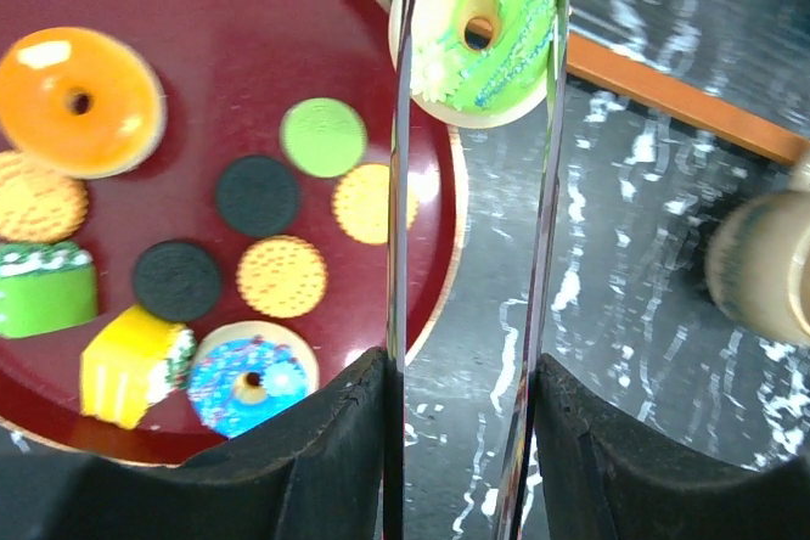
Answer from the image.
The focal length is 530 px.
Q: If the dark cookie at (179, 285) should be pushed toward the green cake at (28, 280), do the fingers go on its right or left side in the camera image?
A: Right
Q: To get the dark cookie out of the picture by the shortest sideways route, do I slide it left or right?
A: Left
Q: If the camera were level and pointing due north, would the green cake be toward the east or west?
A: West
